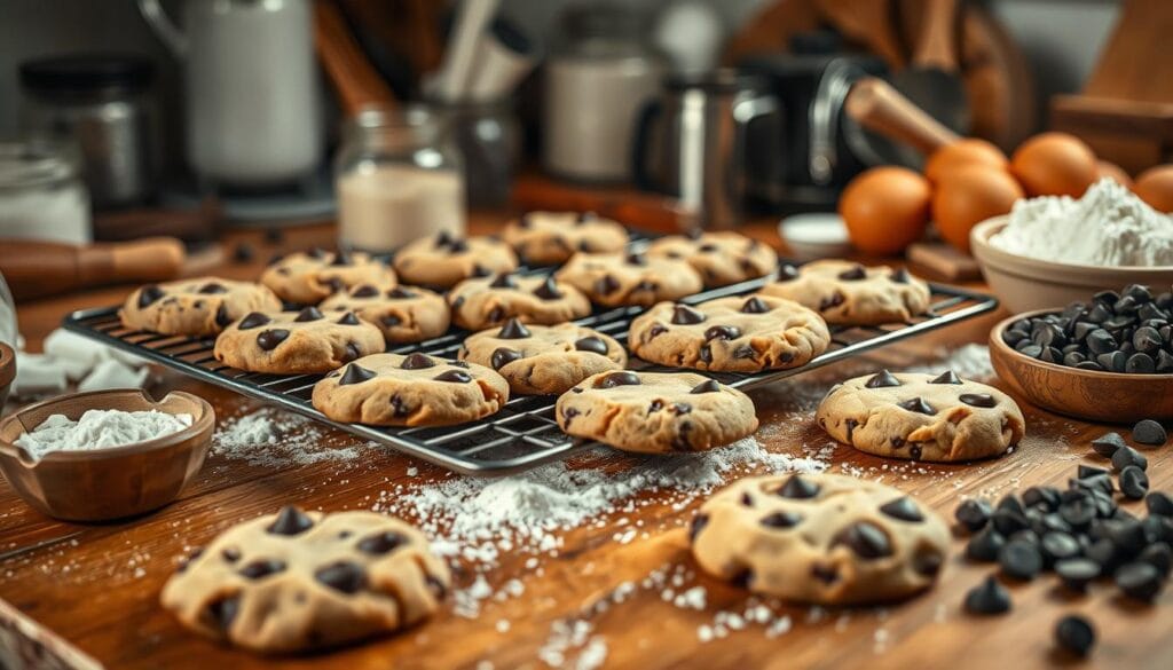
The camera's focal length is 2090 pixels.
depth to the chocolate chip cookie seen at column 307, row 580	0.69 metres
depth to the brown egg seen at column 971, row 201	1.06 metres
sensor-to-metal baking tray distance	0.83 metres
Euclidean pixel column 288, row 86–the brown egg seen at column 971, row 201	0.42 metres
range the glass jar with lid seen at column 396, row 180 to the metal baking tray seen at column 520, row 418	0.34 metres
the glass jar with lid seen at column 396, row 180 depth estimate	1.14 metres
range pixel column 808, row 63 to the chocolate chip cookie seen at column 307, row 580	0.61 metres
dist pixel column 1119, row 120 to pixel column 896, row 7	0.17 metres
